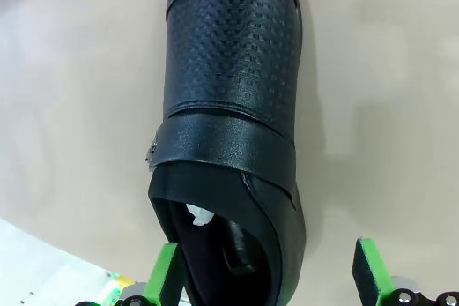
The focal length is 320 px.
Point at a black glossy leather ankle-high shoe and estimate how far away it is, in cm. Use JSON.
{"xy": [224, 195], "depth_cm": 13.3}
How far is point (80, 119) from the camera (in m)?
0.275
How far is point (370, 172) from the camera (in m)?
0.207
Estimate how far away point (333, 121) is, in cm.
20.2
